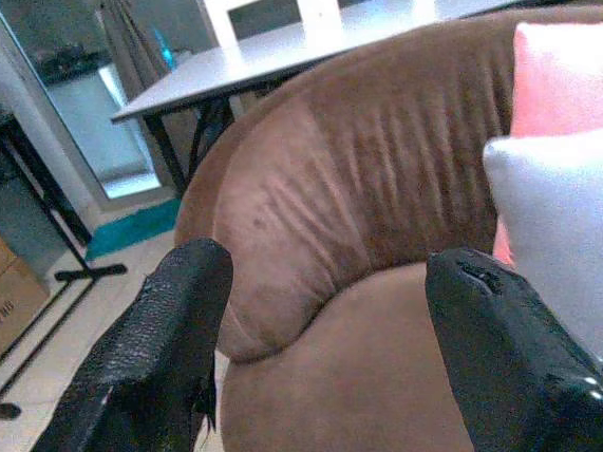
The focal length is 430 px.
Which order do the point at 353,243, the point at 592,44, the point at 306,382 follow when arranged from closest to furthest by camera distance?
the point at 592,44, the point at 306,382, the point at 353,243

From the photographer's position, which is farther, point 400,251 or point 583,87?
point 400,251

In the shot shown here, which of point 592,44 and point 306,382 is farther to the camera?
point 306,382

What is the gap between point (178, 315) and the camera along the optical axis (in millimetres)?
67

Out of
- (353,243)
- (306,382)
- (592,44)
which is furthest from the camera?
(353,243)

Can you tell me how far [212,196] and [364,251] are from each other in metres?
0.290

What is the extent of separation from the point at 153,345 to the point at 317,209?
2.198ft

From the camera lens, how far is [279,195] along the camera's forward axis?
697 millimetres

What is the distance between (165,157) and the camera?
1.035 metres

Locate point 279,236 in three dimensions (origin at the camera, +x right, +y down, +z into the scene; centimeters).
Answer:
(-3.4, 1.6, 68.8)

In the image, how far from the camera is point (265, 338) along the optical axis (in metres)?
0.676

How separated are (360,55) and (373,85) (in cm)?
7.1

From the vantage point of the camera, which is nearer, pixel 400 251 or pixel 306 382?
pixel 306 382

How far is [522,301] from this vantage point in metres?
0.074

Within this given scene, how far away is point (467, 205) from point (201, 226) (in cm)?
43.5

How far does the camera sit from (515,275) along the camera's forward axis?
8.7 centimetres

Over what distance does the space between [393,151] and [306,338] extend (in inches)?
13.44

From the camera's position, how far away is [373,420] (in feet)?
1.758

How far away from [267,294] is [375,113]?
0.347m

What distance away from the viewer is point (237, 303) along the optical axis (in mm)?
639

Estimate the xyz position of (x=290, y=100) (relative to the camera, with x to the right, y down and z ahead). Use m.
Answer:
(-0.017, -0.216, 0.750)

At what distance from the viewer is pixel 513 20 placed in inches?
27.10

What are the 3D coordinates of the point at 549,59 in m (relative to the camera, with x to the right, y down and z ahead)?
(0.302, -0.202, 0.530)
